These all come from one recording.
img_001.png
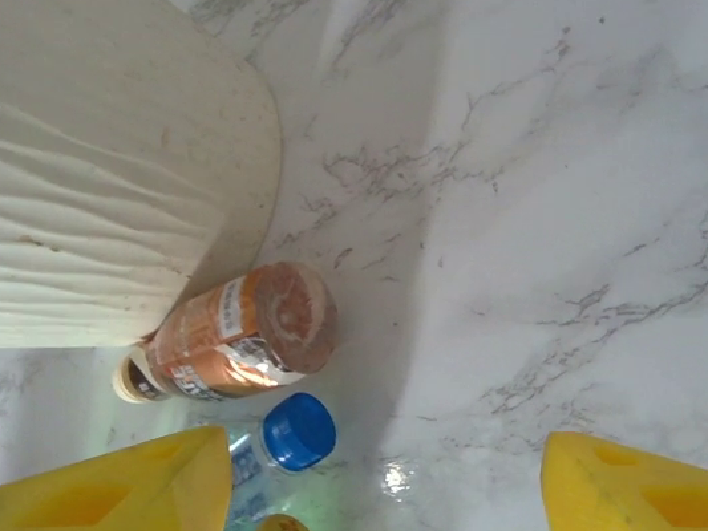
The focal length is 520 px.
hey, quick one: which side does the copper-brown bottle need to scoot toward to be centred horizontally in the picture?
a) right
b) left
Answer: a)
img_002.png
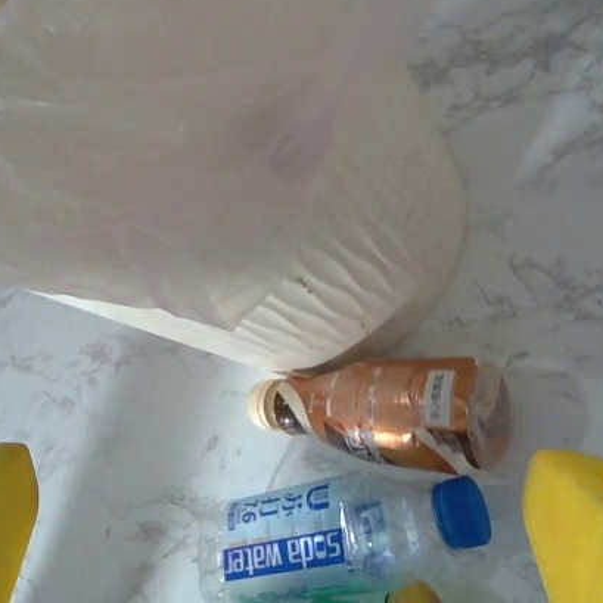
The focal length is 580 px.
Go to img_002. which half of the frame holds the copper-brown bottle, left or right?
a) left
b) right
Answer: b)
